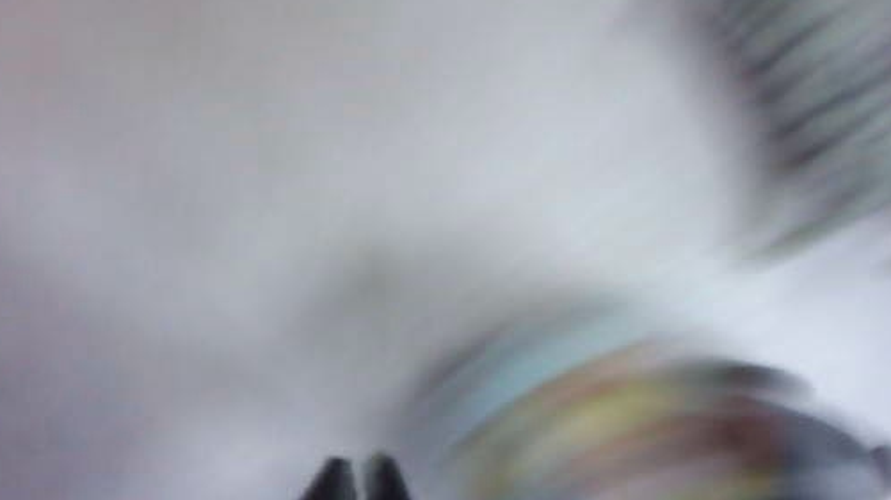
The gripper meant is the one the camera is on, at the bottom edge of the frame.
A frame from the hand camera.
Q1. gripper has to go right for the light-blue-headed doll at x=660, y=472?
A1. yes

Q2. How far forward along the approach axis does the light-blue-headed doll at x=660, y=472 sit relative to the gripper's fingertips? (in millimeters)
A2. Looks like 19 millimeters.

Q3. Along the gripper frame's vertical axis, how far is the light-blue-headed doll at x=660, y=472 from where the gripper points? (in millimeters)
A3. Go 20 millimeters down.

